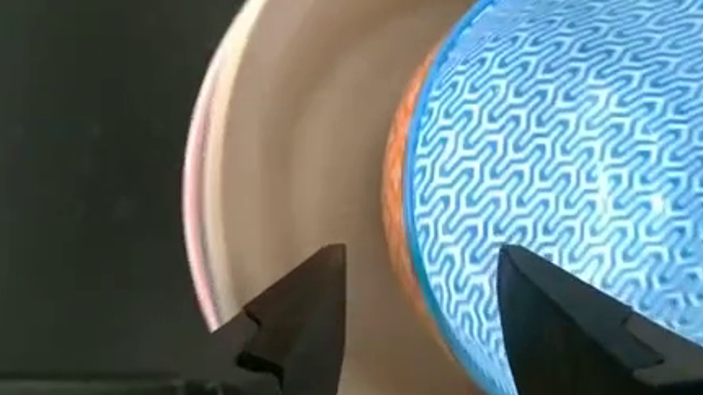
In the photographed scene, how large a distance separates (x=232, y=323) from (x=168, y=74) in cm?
20.1

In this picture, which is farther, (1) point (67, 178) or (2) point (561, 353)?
(1) point (67, 178)

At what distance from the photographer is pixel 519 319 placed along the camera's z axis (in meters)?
0.091

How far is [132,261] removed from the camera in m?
0.241

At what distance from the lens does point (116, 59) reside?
0.242 meters

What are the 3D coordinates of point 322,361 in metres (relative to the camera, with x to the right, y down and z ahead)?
(-0.004, 0.024, 0.077)

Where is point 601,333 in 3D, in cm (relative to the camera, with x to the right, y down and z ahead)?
(3.3, 1.8, 6.8)

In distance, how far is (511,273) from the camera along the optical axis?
95 millimetres

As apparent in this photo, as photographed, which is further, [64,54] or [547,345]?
[64,54]

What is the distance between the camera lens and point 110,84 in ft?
0.792

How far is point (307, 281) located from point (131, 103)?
19.2 centimetres

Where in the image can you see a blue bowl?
(607, 160)

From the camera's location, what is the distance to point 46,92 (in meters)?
0.238

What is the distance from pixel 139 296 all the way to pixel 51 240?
0.046 metres

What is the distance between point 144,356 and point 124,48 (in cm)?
14.1

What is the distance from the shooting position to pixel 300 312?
0.242 feet

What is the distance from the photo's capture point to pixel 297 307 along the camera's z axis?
0.076 metres

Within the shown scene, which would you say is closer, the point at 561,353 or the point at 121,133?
the point at 561,353
